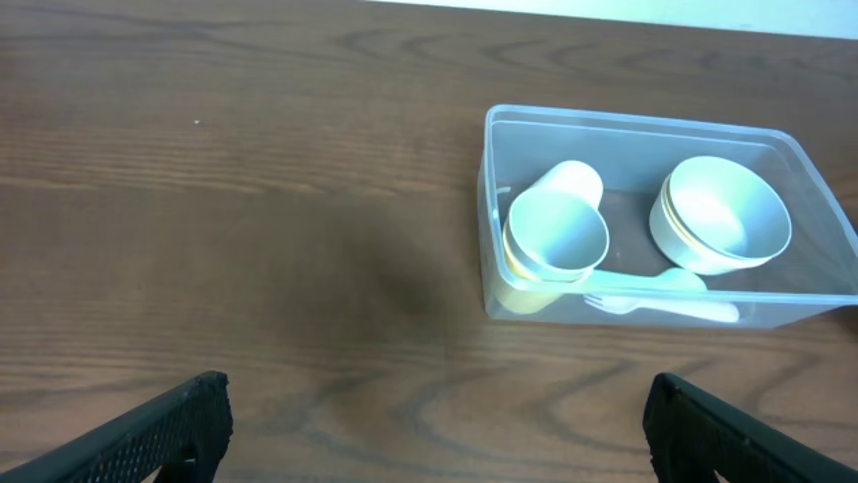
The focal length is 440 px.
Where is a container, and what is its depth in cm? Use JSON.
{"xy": [633, 146], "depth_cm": 43.4}
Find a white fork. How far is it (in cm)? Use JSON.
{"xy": [713, 310], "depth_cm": 36.9}
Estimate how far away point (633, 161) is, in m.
0.450
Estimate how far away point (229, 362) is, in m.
0.355
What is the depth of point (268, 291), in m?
0.390
